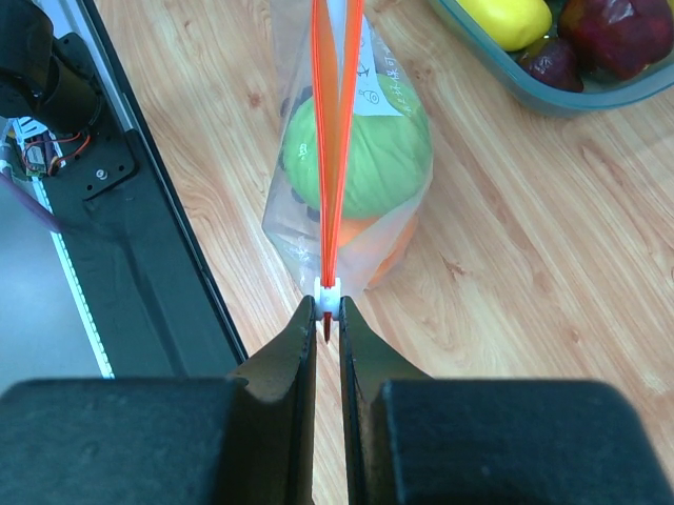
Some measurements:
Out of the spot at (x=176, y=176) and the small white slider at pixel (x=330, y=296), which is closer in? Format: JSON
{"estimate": "small white slider at pixel (x=330, y=296)"}
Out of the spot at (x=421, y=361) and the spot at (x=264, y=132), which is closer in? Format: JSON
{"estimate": "spot at (x=421, y=361)"}
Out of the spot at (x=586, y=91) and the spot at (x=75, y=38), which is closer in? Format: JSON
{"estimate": "spot at (x=586, y=91)"}
